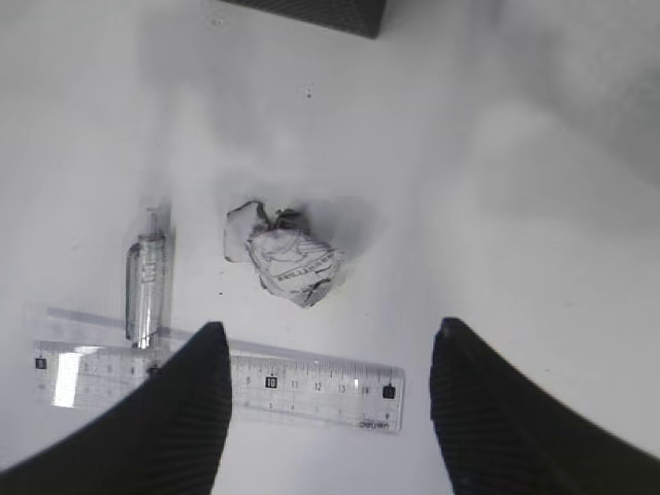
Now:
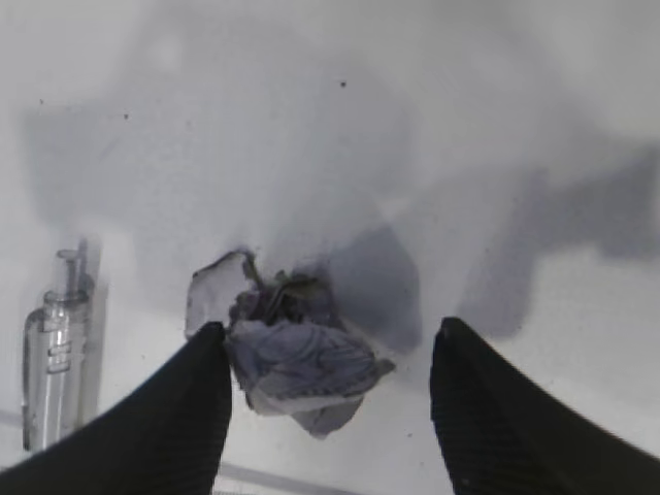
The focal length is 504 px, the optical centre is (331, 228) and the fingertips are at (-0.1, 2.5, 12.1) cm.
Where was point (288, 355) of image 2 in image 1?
[281, 247]
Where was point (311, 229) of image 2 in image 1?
[296, 184]
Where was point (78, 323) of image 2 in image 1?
[159, 252]
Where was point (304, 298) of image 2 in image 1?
[293, 222]
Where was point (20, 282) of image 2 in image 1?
[123, 230]
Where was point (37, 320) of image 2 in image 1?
[135, 250]
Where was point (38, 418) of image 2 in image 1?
[136, 314]
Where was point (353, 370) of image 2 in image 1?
[318, 254]
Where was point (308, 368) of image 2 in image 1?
[293, 255]
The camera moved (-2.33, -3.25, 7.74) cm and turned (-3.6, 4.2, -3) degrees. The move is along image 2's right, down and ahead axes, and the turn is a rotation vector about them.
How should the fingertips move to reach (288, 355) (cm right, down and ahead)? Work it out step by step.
In image 1: (281, 247)
Lens distortion: small
Without the rotation = (281, 247) rotated by (3.6, -4.2, 3) degrees = (243, 212)
Disparity in y = 212 - 355 = -143 px
Pixels from centre = 212 - 228 = -16 px
Depth = (focal length * move down - pixels from centre * move ahead) / disparity = (504 * (-3.25) - (-16) * 7.74) / (-143) = (-1638 - (-123.84)) / (-143) = -1514.16 / (-143) = 10.6 cm
Right of the camera = (x - centre x) * depth / focal length = (288 - 331) * 10.6 / 504 = -0.9 cm
Down from the camera = (y - centre y) * depth / focal length = (355 - 228) * 10.6 / 504 = 2.7 cm
From the fingertips = (right, down, depth) - fingertips = (-0.9, 2.7, 10.6) - (-0.1, 2.5, 12.1) = (-0.8, 0.2, -1.5) cm
Between the fingers? yes
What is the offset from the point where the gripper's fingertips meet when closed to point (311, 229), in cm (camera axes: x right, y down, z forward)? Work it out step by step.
In image 1: (296, 184)
Lens distortion: small
Without the rotation = (296, 184) rotated by (3.6, -4.2, 3) degrees = (261, 149)
Disparity in y = 149 - 229 = -80 px
Pixels from centre = 149 - 228 = -79 px
Depth = (focal length * move down - pixels from centre * move ahead) / disparity = (504 * (-3.25) - (-79) * 7.74) / (-80) = (-1638 - (-611.46)) / (-80) = -1026.54 / (-80) = 12.8 cm
Right of the camera = (x - centre x) * depth / focal length = (311 - 331) * 12.8 / 504 = -0.5 cm
Down from the camera = (y - centre y) * depth / focal length = (229 - 228) * 12.8 / 504 = 0.0 cm
From the fingertips = (right, down, depth) - fingertips = (-0.5, 0.0, 12.8) - (-0.1, 2.5, 12.1) = (-0.4, -2.5, 0.7) cm
Between the fingers? no
